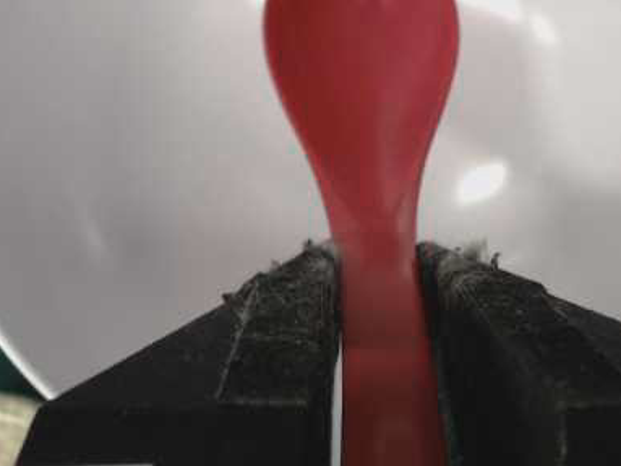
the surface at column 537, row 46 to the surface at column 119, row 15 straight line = 9.2 centimetres
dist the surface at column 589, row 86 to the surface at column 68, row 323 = 12.2 centimetres
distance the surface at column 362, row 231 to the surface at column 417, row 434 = 3.7 centimetres
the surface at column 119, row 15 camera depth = 22.8 centimetres
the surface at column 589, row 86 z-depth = 22.6 centimetres
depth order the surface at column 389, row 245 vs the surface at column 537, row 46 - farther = the surface at column 537, row 46
